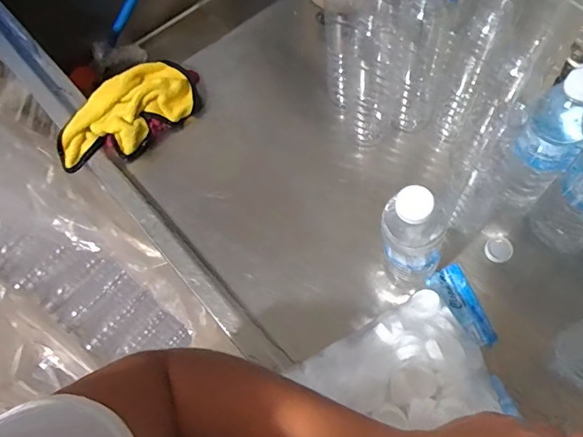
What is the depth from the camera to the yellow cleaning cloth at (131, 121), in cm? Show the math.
Edge pixels: (61, 164), (189, 71)
True span across the view ≈ 23.2 cm
Span in the image = √((189 − 61)² + (164 − 71)²) = 158 px
Focal length ≈ 450 px
Distance from the camera = focal length × true span / span in the image = 450 × 23.2 / 158 = 66.1 cm
